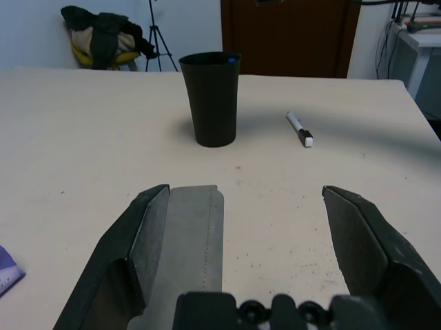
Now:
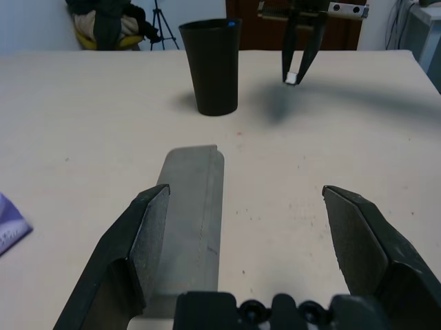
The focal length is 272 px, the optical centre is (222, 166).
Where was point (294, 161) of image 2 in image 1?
[294, 201]
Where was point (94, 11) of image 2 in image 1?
[91, 27]
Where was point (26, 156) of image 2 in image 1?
[20, 187]
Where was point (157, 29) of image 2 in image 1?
[153, 46]
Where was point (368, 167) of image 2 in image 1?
hidden
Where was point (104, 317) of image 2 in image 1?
on the gripper
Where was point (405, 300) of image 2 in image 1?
on the gripper
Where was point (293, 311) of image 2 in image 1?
on the gripper
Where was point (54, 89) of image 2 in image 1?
[49, 112]
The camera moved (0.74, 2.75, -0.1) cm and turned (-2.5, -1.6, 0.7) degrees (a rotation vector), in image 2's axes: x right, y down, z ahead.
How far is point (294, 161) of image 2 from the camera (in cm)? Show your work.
In image 1: (294, 201)
Lens distortion: small
With the camera's turn undone = (294, 201) rotated by (2.5, 1.6, -0.7) degrees = (302, 188)
Parallax in y = 188 - 161 = 27 px
Pixels from centre = 188 - 166 = 22 px
Depth = (focal length · move down - pixels from centre · move ahead) / parallax = (272 · 2.75 - 22 · (-0.1)) / 27 = (748 - (-2.2)) / 27 = 750.2 / 27 = 27.8 cm
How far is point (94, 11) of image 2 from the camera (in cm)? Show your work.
In image 1: (91, 27)
Lens distortion: small
With the camera's turn undone = (91, 27) rotated by (2.5, 1.6, -0.7) degrees = (96, 15)
Parallax in y = 15 - 11 = 4 px, too small to triangulate
Estimated depth ≈ 143.0 cm
